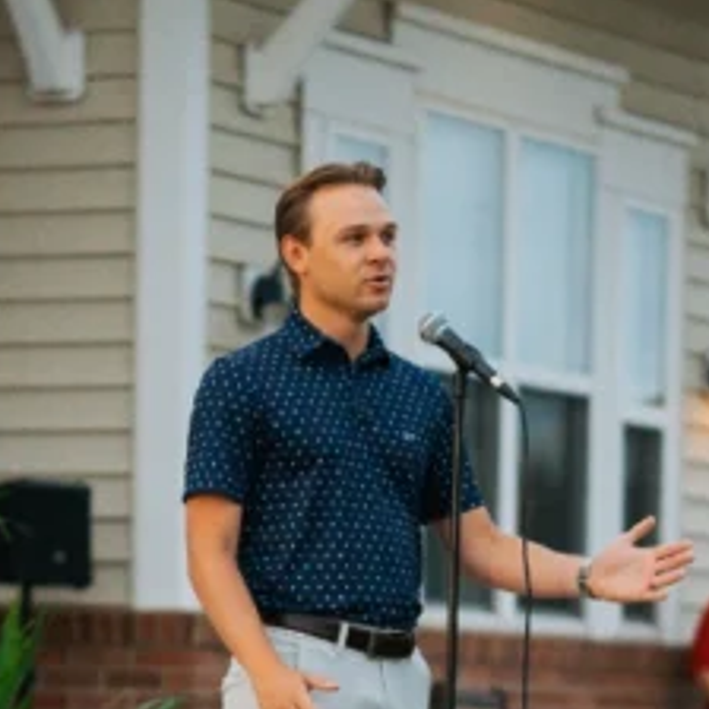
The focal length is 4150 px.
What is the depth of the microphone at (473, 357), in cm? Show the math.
Opposite edges: (422, 318), (517, 407)
True span across the line of sight ~ 22.9 cm
Span in the image = sqrt((517 - 422)**2 + (407 - 318)**2) = 130 px
Distance from the camera = focal length * true span / span in the image = 4150 * 22.9 / 130 = 731.0 cm
